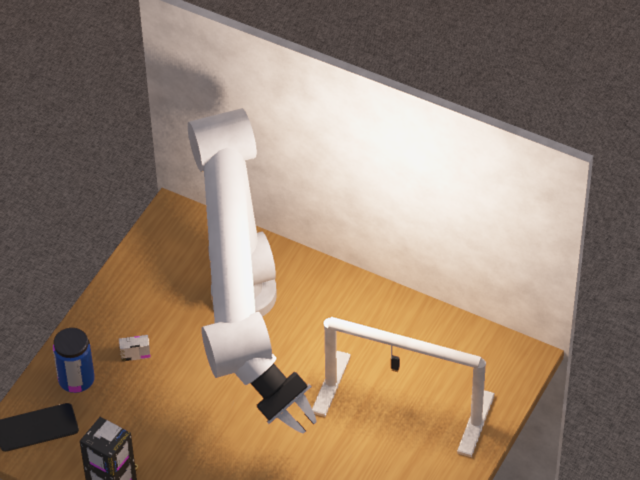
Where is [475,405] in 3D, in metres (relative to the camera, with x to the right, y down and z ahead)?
(0.309, 0.329, 4.897)

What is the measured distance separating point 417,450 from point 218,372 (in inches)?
18.05

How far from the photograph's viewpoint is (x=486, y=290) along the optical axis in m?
5.07

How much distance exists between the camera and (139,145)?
6.44m

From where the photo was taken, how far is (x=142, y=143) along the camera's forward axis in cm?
644.8

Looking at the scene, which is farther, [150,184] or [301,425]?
[150,184]

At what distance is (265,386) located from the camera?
477.9 centimetres

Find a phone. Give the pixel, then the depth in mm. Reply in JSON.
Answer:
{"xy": [37, 427], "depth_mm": 4968}

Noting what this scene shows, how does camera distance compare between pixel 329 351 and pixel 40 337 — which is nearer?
pixel 329 351

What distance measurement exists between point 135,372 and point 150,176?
4.544 ft

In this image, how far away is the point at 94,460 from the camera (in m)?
4.76

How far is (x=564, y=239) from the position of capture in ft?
15.82

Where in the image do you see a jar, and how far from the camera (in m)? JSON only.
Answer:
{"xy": [73, 360], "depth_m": 4.942}

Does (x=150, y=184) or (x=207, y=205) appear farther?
(x=150, y=184)

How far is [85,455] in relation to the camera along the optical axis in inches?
187.74

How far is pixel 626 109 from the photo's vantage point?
6500 mm

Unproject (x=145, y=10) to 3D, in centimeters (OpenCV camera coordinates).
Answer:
(-35.1, -46.1, 495.6)

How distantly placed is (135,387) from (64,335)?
19.2 centimetres

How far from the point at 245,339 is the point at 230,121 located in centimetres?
45.6
